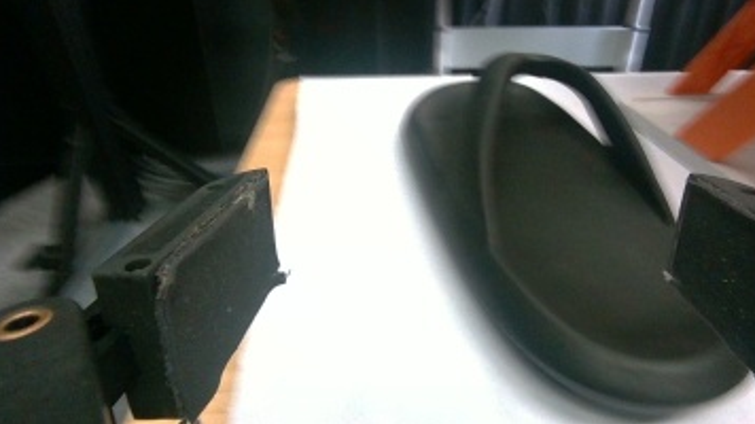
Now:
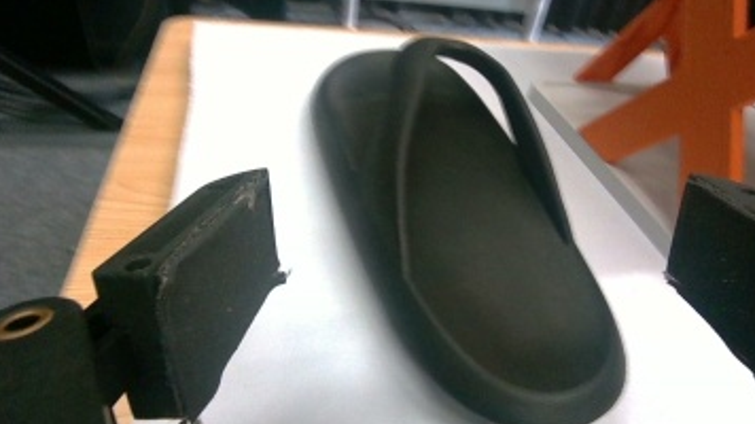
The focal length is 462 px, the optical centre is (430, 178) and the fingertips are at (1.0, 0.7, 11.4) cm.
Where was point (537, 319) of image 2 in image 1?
[638, 294]
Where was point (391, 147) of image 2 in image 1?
[476, 142]
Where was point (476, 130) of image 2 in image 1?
[564, 137]
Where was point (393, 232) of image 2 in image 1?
[477, 209]
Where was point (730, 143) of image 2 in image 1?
out of view
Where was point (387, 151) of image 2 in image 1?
[472, 147]
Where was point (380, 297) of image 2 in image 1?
[471, 289]
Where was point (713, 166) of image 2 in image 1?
out of view
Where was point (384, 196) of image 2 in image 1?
[471, 184]
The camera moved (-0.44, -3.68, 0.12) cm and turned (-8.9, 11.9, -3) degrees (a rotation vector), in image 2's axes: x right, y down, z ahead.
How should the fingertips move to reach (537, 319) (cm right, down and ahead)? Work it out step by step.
In image 1: (638, 294)
Lens distortion: small
Corrected for the turn = (638, 294) rotated by (8.9, -11.9, 3) degrees = (523, 222)
Disparity in y = 222 - 319 = -97 px
Pixels from centre = 222 - 178 = 44 px
Depth = (focal length * move down - pixels from centre * move ahead) / disparity = (462 * (-3.68) - 44 * 0.12) / (-97) = (-1700.16 - 5.28) / (-97) = -1705.44 / (-97) = 17.6 cm
Right of the camera = (x - centre x) * depth / focal length = (537 - 430) * 17.6 / 462 = 4.1 cm
Down from the camera = (y - centre y) * depth / focal length = (319 - 178) * 17.6 / 462 = 5.4 cm
From the fingertips = (right, down, depth) - fingertips = (4.1, 5.4, 17.6) - (1.0, 0.7, 11.4) = (3.1, 4.7, 6.2) cm
If I closed now, would that point be between the fingertips? no
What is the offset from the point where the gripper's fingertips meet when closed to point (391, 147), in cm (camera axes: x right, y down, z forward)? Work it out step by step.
In image 1: (476, 142)
Lens distortion: small
Corrected for the turn = (476, 142) rotated by (8.9, -11.9, 3) degrees = (383, 68)
Disparity in y = 68 - 147 = -79 px
Pixels from centre = 68 - 178 = -110 px
Depth = (focal length * move down - pixels from centre * move ahead) / disparity = (462 * (-3.68) - (-110) * 0.12) / (-79) = (-1700.16 - (-13.2)) / (-79) = -1686.96 / (-79) = 21.4 cm
Right of the camera = (x - centre x) * depth / focal length = (391 - 430) * 21.4 / 462 = -1.8 cm
Down from the camera = (y - centre y) * depth / focal length = (147 - 178) * 21.4 / 462 = -1.4 cm
From the fingertips = (right, down, depth) - fingertips = (-1.8, -1.4, 21.4) - (1.0, 0.7, 11.4) = (-2.8, -2.1, 10.0) cm
If I closed now, would that point be between the fingertips? no
